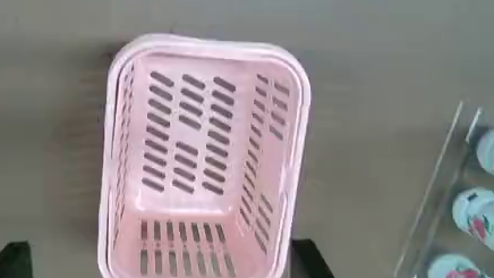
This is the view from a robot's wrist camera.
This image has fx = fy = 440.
1. How far sideways must you move the gripper to be aligned with the basket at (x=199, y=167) in cm? Reply in plain English.
My estimate is 2.1 centimetres right.
2. How far forward until the jaws are level with the basket in cm? Reply in plain English.
43.3 centimetres ahead.
